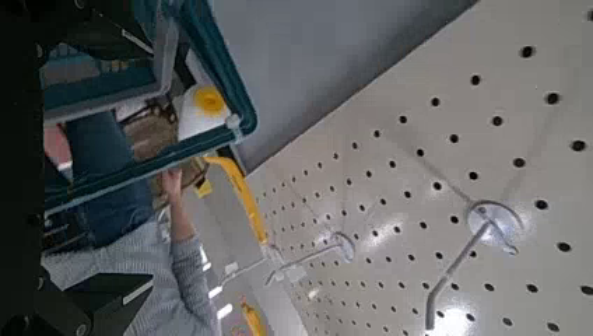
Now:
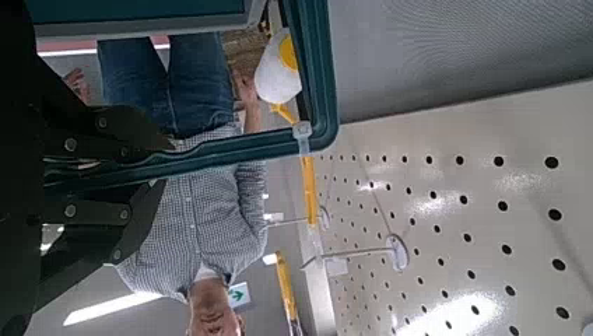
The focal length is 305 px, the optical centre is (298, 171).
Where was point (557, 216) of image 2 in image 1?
[421, 153]
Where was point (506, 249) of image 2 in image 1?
[408, 195]
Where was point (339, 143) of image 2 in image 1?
[268, 177]
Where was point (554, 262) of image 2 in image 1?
[434, 186]
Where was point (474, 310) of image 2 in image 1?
[411, 257]
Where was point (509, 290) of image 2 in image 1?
[423, 225]
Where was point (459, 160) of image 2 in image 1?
[354, 145]
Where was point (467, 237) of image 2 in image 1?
[383, 201]
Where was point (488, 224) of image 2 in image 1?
[390, 182]
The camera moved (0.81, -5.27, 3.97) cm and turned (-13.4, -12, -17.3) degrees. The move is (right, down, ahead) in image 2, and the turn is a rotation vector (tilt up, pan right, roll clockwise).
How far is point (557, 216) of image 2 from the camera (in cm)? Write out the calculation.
Same point in image 1: (421, 153)
Lens distortion: small
With the camera's turn undone = (421, 153) rotated by (13.4, 12, 17.3) degrees = (519, 128)
Shift in y = 128 - 216 = -88 px
Pixels from centre = 128 - 171 = -43 px
Depth = (focal length * move down - pixels from centre * move ahead) / shift = (305 * (-5.27) - (-43) * 3.97) / (-88) = (-1607.35 - (-170.71)) / (-88) = -1436.64 / (-88) = 16.3 cm
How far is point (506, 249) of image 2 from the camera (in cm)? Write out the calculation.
Same point in image 1: (408, 195)
Lens distortion: small
With the camera's turn undone = (408, 195) rotated by (13.4, 12, 17.3) degrees = (483, 168)
Shift in y = 168 - 249 = -81 px
Pixels from centre = 168 - 171 = -3 px
Depth = (focal length * move down - pixels from centre * move ahead) / shift = (305 * (-5.27) - (-3) * 3.97) / (-81) = (-1607.35 - (-11.91)) / (-81) = -1595.44 / (-81) = 19.7 cm
